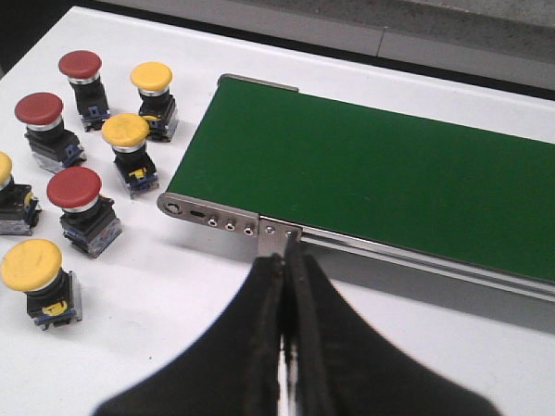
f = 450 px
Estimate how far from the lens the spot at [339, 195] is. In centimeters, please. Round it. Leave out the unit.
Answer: 36
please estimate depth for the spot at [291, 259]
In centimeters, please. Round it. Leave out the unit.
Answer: 11
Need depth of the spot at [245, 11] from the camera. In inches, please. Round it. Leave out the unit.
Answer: 22
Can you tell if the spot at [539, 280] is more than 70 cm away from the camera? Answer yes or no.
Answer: No
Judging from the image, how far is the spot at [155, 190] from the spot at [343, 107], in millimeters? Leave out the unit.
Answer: 197
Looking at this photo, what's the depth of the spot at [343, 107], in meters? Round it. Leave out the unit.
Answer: 0.43
